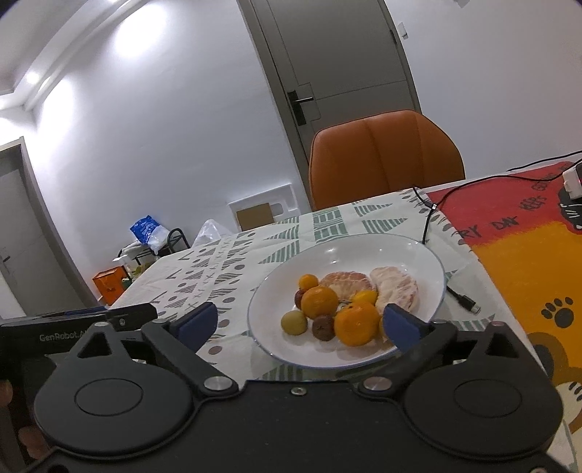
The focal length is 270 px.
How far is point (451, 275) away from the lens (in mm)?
270

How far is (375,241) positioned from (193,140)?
1.725 meters

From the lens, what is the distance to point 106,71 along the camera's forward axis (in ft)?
4.680

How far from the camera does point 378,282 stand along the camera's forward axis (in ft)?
0.938

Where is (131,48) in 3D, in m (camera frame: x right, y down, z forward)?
(-1.260, -1.442, 1.363)

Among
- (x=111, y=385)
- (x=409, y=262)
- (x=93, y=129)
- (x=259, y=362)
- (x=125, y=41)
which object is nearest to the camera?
(x=111, y=385)

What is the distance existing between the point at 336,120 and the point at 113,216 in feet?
6.476

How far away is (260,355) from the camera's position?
265mm

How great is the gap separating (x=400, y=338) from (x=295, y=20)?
1.859 metres

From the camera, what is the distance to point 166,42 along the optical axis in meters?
1.362

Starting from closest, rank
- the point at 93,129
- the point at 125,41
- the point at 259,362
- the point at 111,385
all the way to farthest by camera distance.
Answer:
the point at 111,385, the point at 259,362, the point at 125,41, the point at 93,129

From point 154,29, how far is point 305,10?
1.093 meters

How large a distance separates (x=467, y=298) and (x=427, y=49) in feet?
4.633

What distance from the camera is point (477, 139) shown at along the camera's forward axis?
3.197ft

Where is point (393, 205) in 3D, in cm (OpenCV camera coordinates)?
(18.2, -6.8, 49.9)

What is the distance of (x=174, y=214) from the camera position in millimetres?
1927

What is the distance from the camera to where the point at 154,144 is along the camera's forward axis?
1.700 metres

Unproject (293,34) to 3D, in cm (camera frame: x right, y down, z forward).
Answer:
(-3.9, -128.7, 134.4)

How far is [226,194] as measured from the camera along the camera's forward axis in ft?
6.034

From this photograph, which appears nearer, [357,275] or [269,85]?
[357,275]

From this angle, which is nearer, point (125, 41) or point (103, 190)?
point (125, 41)

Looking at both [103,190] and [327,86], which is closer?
[327,86]

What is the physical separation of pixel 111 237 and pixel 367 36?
2589mm
